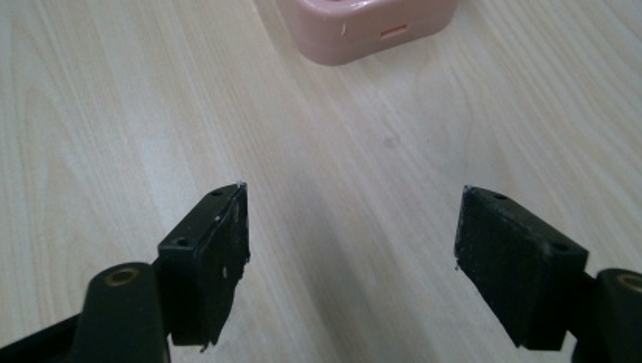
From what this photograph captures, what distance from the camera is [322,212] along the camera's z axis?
14.9 centimetres

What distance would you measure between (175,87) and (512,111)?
164mm

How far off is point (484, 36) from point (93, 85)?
199 mm

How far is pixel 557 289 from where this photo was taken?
66mm

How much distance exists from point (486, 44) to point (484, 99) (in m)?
0.032

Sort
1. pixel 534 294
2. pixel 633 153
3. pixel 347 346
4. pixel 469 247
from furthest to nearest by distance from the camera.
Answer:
pixel 633 153, pixel 347 346, pixel 469 247, pixel 534 294

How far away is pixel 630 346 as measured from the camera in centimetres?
4.9

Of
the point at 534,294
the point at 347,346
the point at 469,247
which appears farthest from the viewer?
the point at 347,346

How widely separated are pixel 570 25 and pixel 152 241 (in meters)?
0.231

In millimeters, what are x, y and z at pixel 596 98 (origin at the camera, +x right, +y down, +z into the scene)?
(134, -41, 163)

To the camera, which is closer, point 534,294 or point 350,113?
point 534,294

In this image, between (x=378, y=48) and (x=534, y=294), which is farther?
(x=378, y=48)

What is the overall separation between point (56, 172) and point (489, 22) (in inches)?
8.86

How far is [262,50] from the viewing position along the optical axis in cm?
16.9

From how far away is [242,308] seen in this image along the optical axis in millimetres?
138

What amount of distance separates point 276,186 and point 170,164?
50 mm

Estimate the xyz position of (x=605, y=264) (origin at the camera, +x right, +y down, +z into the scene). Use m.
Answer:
(0.123, 0.036, 0.145)

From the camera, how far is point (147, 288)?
61 mm

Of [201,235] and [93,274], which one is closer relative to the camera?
[201,235]

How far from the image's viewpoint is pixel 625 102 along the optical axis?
0.534 feet

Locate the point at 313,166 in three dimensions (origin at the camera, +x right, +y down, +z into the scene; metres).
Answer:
(-0.004, -0.007, 0.154)

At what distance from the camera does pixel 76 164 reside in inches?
6.08

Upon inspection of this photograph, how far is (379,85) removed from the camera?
164 mm
